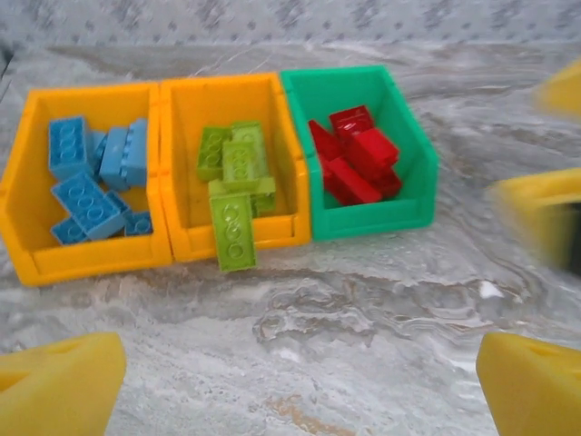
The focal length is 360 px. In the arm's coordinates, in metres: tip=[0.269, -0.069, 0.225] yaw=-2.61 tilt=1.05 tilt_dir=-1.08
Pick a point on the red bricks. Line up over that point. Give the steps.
Red bricks: at (356, 159)
Going straight down, the gripper lands at: (279, 424)
Error right in the picture ≈ 0.070 m
Error up in the picture ≈ 0.233 m
Picture right, in the arm's axes = (cos(yaw), sin(yaw)) = (cos(-2.61), sin(-2.61)) = (-0.862, -0.507)
Picture up, in the arm's axes = (-sin(yaw), cos(yaw)) = (0.507, -0.862)
Move = error right * picture right + error up * picture up = 0.070 * (-0.862, -0.507) + 0.233 * (0.507, -0.862) = (0.058, -0.236) m
New position = tip + move = (0.269, -0.069) + (0.058, -0.236) = (0.327, -0.305) m
Distance to move = sqrt(0.058^2 + (-0.236)^2) = 0.243 m
Lined up to begin with (within 0.02 m)? 0.243 >= 0.02, so no
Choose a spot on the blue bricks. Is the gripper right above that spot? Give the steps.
Blue bricks: at (88, 181)
Going straight down, the gripper lands at: (279, 424)
Error right in the picture ≈ -0.181 m
Error up in the picture ≈ 0.187 m
Picture right, in the arm's axes = (cos(yaw), sin(yaw)) = (cos(-2.61), sin(-2.61)) = (-0.862, -0.507)
Picture up, in the arm's axes = (-sin(yaw), cos(yaw)) = (0.507, -0.862)
Move = error right * picture right + error up * picture up = -0.181 * (-0.862, -0.507) + 0.187 * (0.507, -0.862) = (0.251, -0.069) m
New position = tip + move = (0.269, -0.069) + (0.251, -0.069) = (0.520, -0.138) m
Distance to move = sqrt(0.251^2 + (-0.069)^2) = 0.260 m
Lined up (within 0.02 m)? 0.260 >= 0.02, so no
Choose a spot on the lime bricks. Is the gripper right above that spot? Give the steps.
Lime bricks: at (239, 163)
Going straight down, the gripper lands at: (279, 424)
Error right in the picture ≈ -0.047 m
Error up in the picture ≈ 0.218 m
Picture right, in the arm's axes = (cos(yaw), sin(yaw)) = (cos(-2.61), sin(-2.61)) = (-0.862, -0.507)
Picture up, in the arm's axes = (-sin(yaw), cos(yaw)) = (0.507, -0.862)
Move = error right * picture right + error up * picture up = -0.047 * (-0.862, -0.507) + 0.218 * (0.507, -0.862) = (0.151, -0.164) m
New position = tip + move = (0.269, -0.069) + (0.151, -0.164) = (0.420, -0.233) m
Distance to move = sqrt(0.151^2 + (-0.164)^2) = 0.223 m
Lined up (within 0.02 m)? 0.223 >= 0.02, so no
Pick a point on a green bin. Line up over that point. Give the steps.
Green bin: at (372, 222)
Going straight down, the gripper lands at: (279, 424)
Error right in the picture ≈ 0.079 m
Error up in the picture ≈ 0.159 m
Picture right, in the arm's axes = (cos(yaw), sin(yaw)) = (cos(-2.61), sin(-2.61)) = (-0.862, -0.507)
Picture up, in the arm's axes = (-sin(yaw), cos(yaw)) = (0.507, -0.862)
Move = error right * picture right + error up * picture up = 0.079 * (-0.862, -0.507) + 0.159 * (0.507, -0.862) = (0.013, -0.177) m
New position = tip + move = (0.269, -0.069) + (0.013, -0.177) = (0.282, -0.246) m
Distance to move = sqrt(0.013^2 + (-0.177)^2) = 0.177 m
Lined up to begin with (within 0.02 m)? 0.177 >= 0.02, so no
